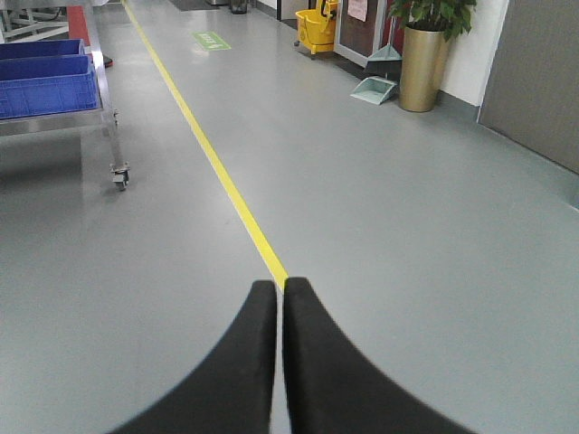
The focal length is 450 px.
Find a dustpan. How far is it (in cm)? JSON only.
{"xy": [373, 89], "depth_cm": 325.4}
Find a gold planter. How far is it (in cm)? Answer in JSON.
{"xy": [421, 68], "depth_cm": 284.6}
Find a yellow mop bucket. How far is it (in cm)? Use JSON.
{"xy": [316, 30], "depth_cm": 392.1}
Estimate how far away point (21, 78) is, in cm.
200.5
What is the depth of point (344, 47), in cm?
370.9
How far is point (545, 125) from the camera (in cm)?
238.7
